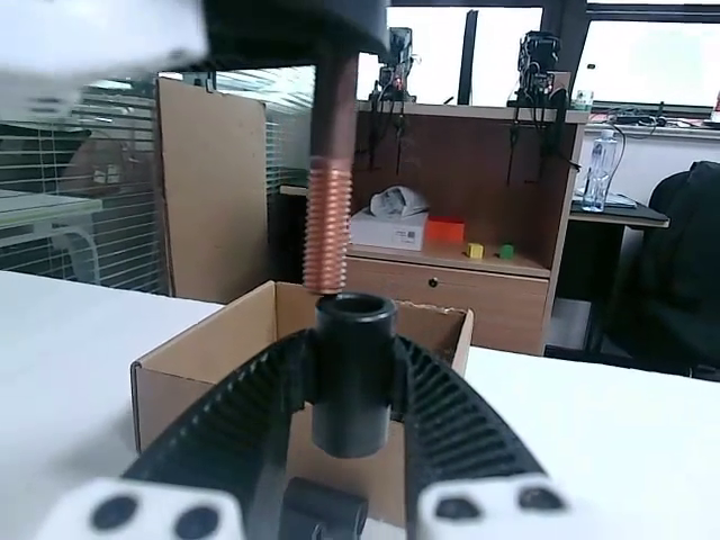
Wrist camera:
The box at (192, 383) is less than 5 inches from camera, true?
no
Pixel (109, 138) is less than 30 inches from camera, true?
no
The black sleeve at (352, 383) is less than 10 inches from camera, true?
yes
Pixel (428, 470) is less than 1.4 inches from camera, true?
no
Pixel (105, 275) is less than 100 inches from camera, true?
yes
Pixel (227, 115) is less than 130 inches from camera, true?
yes
